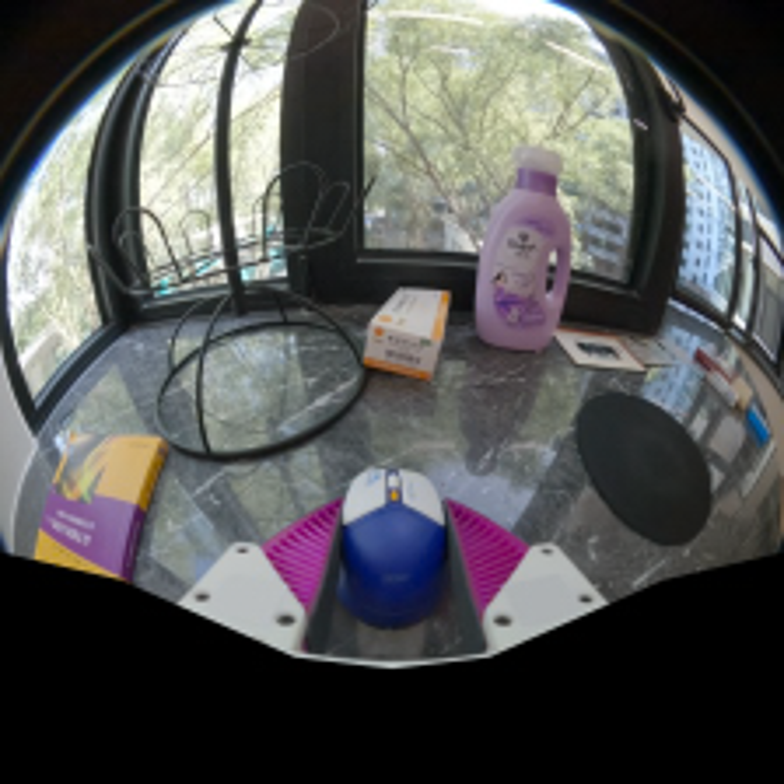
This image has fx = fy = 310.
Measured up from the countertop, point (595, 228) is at 0.183 m.
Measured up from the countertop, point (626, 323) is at 0.019 m.
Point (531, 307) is 0.064 m above the countertop.
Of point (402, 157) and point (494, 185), point (494, 185) is lower.
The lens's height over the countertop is 0.189 m.
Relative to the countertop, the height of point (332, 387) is 0.000 m.
